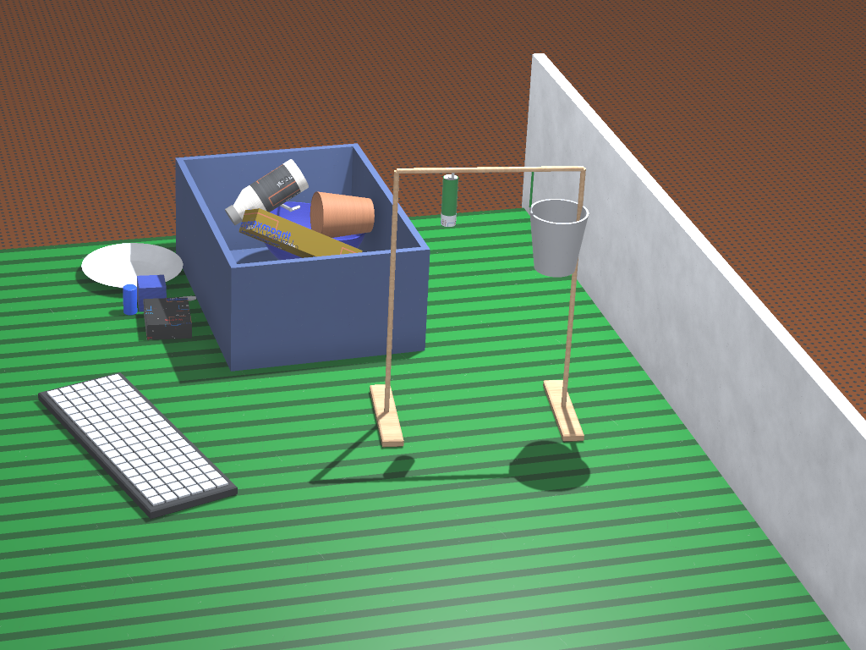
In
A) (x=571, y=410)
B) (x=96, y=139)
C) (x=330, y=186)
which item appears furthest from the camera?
(x=96, y=139)

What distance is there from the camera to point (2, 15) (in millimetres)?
6419

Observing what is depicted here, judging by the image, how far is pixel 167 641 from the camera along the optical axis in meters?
2.784

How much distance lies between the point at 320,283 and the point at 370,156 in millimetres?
2336

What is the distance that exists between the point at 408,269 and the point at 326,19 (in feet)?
10.593

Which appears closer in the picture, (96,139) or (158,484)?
(158,484)

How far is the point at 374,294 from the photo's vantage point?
339.6 centimetres

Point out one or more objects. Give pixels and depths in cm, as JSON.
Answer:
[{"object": "bottle", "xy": [269, 191], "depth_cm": 356.0}]

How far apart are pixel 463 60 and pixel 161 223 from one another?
1317 mm

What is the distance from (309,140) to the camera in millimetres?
5745

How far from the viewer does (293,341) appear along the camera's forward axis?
339.3 centimetres

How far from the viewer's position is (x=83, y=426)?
10.477 ft

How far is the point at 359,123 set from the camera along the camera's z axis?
19.213 feet

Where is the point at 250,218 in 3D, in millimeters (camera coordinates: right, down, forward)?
(-271, -158, 3415)

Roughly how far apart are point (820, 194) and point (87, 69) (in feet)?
6.433

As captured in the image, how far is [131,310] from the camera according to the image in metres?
3.520

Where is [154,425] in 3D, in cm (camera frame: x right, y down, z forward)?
(-39.0, 14.0, 320.9)
